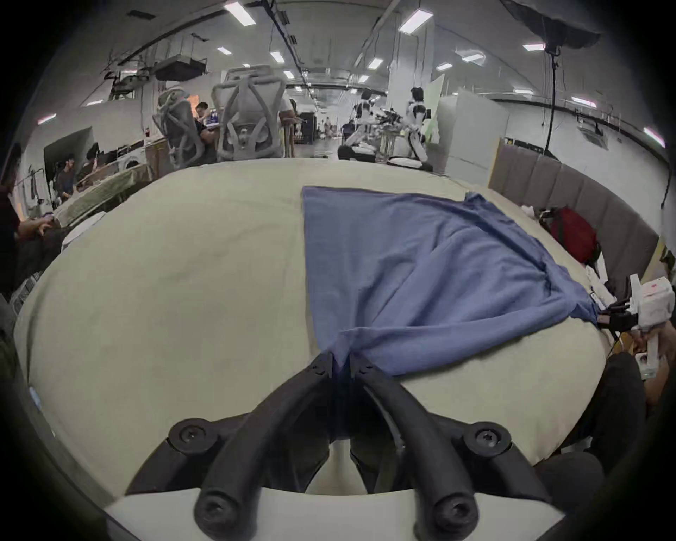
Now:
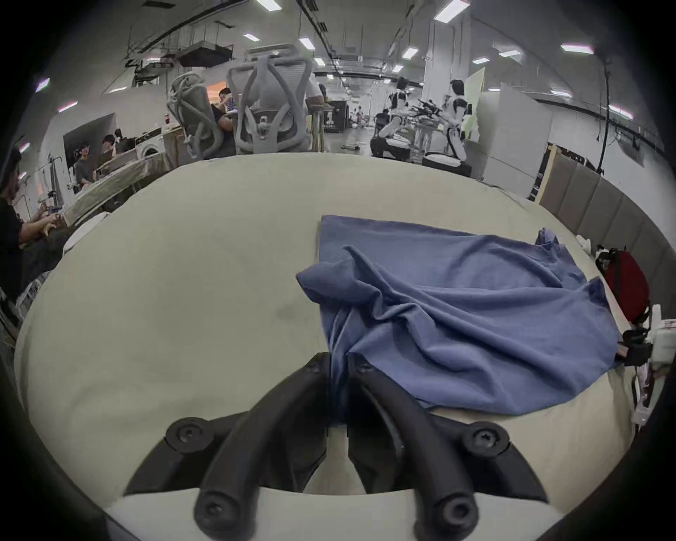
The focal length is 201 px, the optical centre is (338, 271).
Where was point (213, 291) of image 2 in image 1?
[241, 218]
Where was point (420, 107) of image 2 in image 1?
[383, 115]
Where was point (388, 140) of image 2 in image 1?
[354, 147]
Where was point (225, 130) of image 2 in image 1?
[206, 142]
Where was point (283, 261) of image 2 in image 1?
[281, 206]
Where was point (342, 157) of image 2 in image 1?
[317, 160]
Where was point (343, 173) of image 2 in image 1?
[314, 169]
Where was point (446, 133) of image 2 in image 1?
[408, 137]
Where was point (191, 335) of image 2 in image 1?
[231, 233]
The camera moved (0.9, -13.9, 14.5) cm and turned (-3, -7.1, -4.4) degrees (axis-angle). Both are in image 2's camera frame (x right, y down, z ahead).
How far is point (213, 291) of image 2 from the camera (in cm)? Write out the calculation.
Same point in image 1: (241, 218)
Lens distortion: too large to triangulate
Estimated depth ≈ 18.0 cm
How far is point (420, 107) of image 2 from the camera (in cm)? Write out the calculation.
Same point in image 1: (383, 115)
Lens distortion: too large to triangulate
Estimated depth ≈ 207.6 cm
